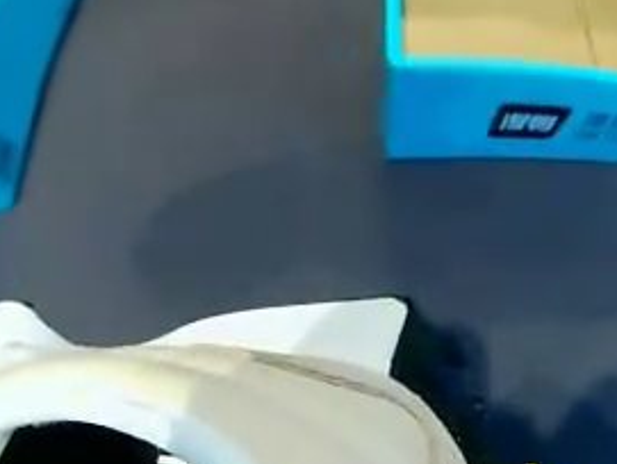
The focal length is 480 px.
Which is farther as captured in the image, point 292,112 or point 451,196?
point 292,112

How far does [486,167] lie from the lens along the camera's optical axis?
0.394 m

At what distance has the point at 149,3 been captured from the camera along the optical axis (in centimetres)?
50.8

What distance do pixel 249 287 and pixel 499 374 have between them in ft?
0.711

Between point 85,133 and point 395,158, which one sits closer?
point 395,158

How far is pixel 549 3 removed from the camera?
432 millimetres

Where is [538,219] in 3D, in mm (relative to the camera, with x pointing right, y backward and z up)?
(194, -375, 14)

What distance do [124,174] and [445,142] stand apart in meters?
0.301

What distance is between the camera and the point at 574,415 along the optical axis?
0.326 metres

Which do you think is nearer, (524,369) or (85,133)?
(524,369)

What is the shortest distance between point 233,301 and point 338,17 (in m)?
0.292

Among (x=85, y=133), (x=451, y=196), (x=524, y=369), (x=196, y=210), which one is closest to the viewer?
(x=524, y=369)

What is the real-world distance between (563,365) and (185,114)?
1.358ft

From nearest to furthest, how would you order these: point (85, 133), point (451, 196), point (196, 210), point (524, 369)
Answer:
point (524, 369), point (451, 196), point (196, 210), point (85, 133)

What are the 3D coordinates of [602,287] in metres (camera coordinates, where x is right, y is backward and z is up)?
(0.247, -0.349, -0.045)

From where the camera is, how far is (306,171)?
41.6cm

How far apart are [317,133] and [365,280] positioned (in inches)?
5.49

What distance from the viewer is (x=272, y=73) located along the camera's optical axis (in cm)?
45.0

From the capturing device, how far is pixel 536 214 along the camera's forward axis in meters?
0.376

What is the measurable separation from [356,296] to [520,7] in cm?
34.3

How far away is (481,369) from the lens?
0.350 metres

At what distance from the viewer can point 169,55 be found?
1.566ft

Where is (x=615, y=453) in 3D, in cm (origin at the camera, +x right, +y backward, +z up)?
(24.8, -30.9, -18.9)
